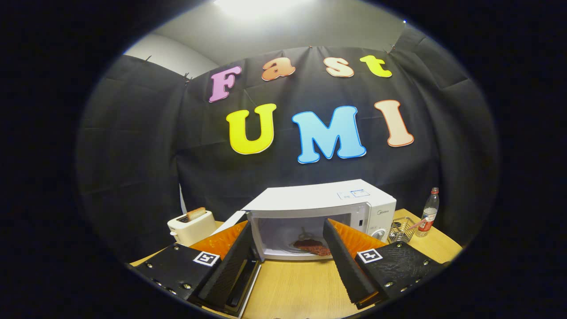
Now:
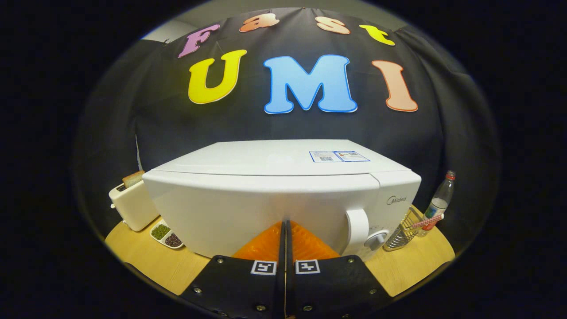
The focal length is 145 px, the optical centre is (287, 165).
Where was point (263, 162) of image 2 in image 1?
[318, 202]
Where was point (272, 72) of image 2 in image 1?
[300, 127]
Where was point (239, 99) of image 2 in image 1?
[275, 150]
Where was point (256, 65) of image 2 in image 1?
[285, 119]
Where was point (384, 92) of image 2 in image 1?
[386, 133]
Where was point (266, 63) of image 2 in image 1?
[293, 118]
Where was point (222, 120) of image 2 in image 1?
[264, 167]
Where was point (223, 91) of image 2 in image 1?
[263, 144]
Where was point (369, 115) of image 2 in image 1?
[375, 155]
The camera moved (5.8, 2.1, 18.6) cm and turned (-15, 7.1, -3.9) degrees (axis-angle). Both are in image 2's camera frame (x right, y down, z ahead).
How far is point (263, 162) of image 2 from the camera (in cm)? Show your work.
Same point in image 1: (318, 202)
Lens distortion: too large to triangulate
Depth by eye ~ 18.1 cm
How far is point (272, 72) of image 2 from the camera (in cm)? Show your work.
Same point in image 1: (300, 127)
Lens distortion: too large to triangulate
Depth by eye ~ 45.0 cm
